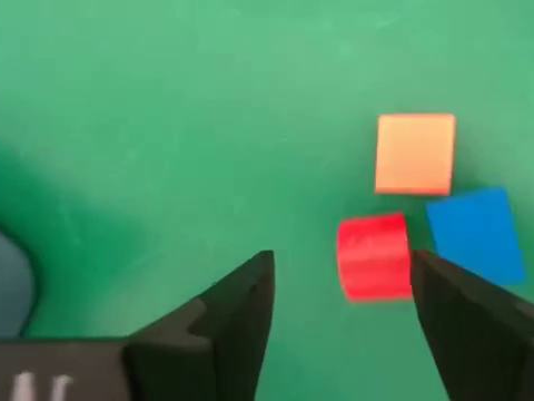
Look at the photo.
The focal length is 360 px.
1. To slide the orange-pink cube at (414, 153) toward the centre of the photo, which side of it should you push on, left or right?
right
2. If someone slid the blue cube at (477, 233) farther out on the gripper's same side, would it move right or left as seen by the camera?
right
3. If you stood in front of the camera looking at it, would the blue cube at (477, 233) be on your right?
no
